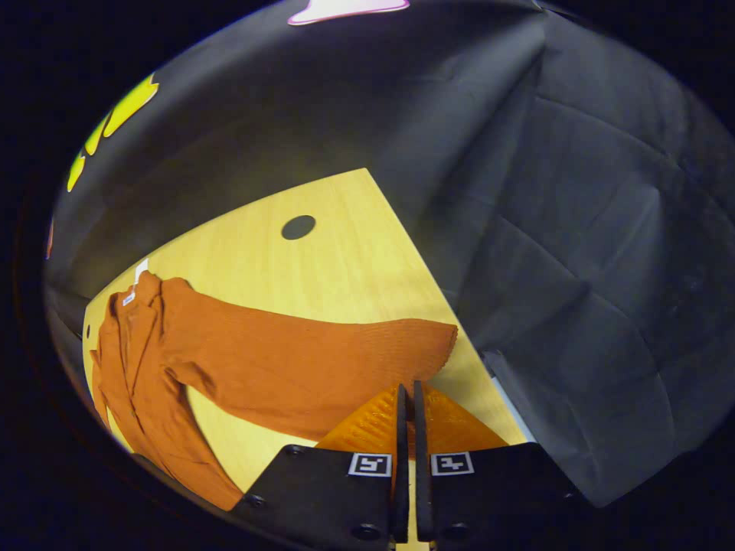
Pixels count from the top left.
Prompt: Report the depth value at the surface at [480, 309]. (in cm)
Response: 70.6

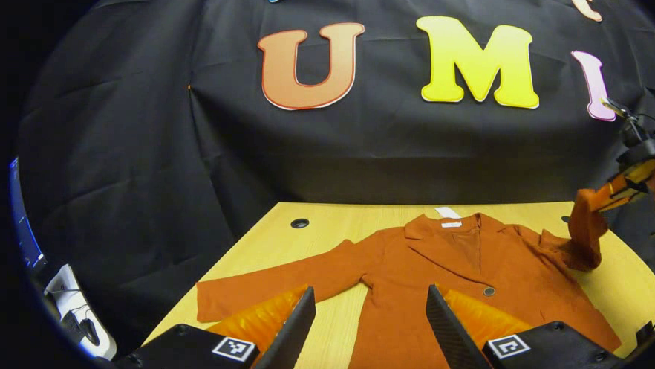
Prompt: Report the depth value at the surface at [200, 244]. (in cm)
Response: 78.9

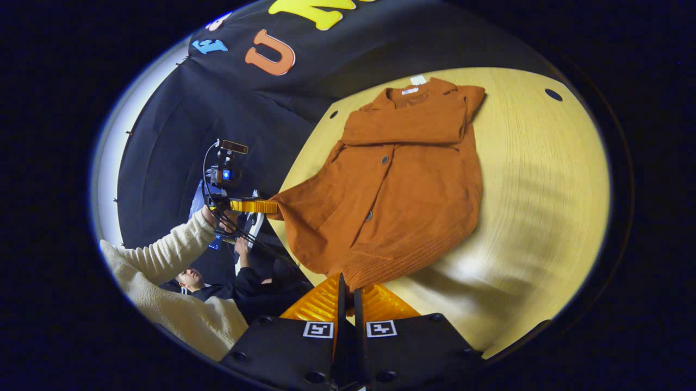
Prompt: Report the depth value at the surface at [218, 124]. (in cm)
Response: 84.4

